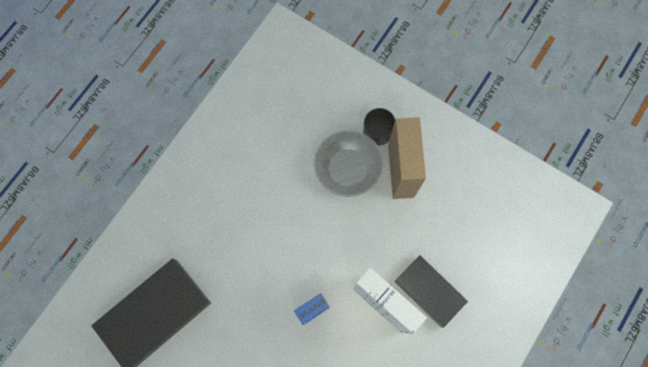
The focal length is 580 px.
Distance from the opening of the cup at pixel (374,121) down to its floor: 41 mm
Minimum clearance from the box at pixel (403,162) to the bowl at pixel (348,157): 15 mm
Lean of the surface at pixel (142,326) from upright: 90 deg
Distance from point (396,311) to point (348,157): 325 mm
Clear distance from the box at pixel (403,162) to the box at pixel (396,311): 145 mm
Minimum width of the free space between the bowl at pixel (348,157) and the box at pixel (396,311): 135 mm
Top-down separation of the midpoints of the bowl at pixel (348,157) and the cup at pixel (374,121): 89 mm
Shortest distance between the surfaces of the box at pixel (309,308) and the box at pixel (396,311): 50 mm
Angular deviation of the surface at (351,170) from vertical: 90 deg
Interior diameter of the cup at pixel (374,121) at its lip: 54 mm
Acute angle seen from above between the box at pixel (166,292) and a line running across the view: 41 deg
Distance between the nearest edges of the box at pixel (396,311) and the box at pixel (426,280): 23 mm
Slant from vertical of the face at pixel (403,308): 90 deg
